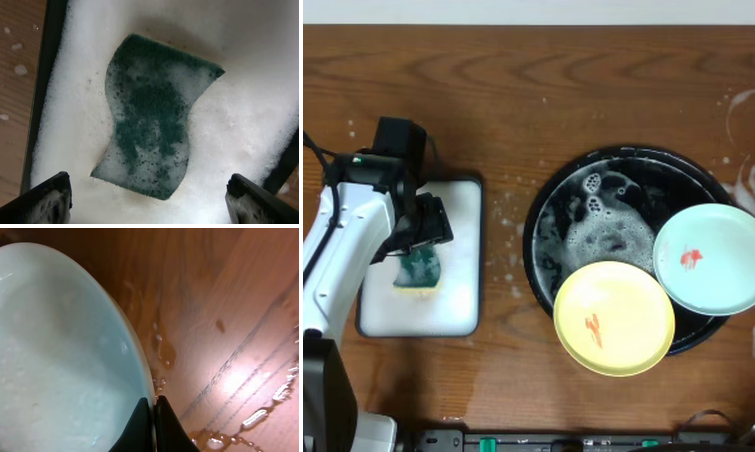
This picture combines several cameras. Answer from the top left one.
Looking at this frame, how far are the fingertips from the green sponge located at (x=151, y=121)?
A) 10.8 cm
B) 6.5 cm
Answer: B
